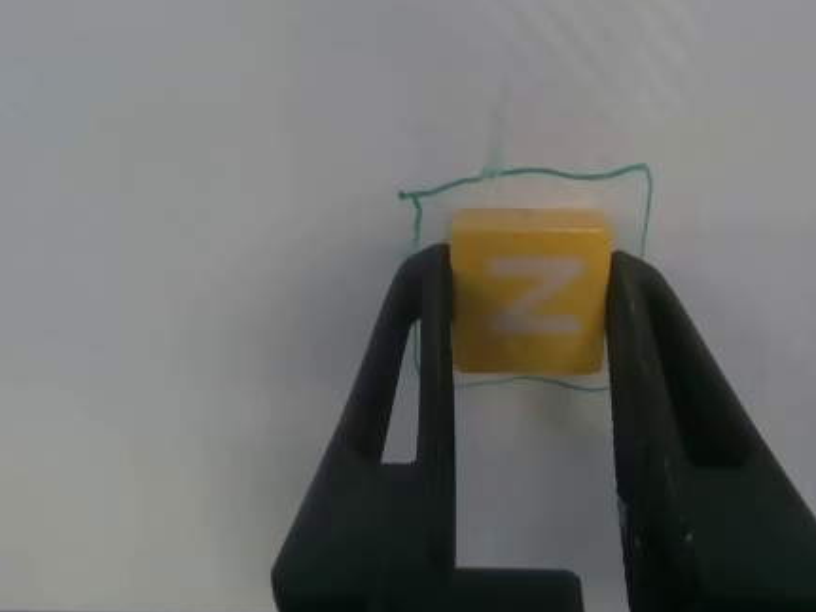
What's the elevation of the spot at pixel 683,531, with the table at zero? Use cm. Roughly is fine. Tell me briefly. Its height is 7cm.
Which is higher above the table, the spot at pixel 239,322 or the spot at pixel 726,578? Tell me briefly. The spot at pixel 726,578 is higher.
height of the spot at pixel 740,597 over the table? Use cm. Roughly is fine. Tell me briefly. Its height is 8cm.
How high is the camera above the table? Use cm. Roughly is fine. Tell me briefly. It's 12cm up.
